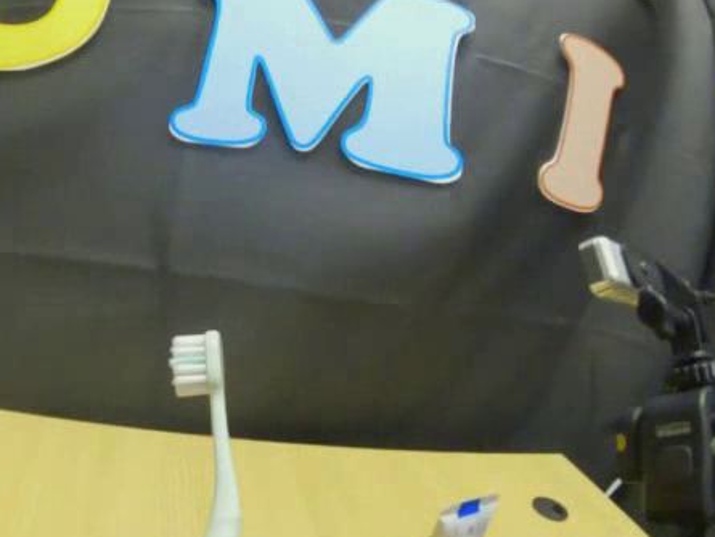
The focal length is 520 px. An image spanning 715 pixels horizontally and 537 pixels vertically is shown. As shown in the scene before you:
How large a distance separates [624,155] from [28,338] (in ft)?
3.51

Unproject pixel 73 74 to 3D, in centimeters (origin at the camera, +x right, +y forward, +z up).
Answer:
(-36.3, 59.1, 32.7)

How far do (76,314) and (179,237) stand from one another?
194 millimetres

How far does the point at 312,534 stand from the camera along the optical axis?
46.1cm

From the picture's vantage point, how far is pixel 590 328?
889 mm

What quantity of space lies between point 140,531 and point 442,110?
738 millimetres

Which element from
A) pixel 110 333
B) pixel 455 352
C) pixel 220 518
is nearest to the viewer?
pixel 220 518

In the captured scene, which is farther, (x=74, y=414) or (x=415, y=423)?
(x=415, y=423)

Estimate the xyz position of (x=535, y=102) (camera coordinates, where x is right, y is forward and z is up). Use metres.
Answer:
(0.311, 0.787, 0.319)

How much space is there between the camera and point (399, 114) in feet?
2.41

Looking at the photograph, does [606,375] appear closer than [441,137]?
No

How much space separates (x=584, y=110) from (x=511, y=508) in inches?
28.77

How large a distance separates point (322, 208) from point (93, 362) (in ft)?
1.36

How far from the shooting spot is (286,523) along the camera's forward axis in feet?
1.55

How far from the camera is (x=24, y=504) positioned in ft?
1.17

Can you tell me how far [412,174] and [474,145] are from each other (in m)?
0.12

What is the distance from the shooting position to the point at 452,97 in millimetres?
746

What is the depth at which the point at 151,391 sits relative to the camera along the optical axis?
68.5 cm

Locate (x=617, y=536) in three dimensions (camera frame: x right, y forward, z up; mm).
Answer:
(407, 577, -391)

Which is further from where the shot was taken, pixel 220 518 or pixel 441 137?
pixel 441 137

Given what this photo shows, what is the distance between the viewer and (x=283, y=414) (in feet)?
2.46

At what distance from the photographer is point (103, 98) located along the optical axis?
61.0cm

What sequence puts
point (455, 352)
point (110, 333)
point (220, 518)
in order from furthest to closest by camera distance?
point (455, 352) → point (110, 333) → point (220, 518)
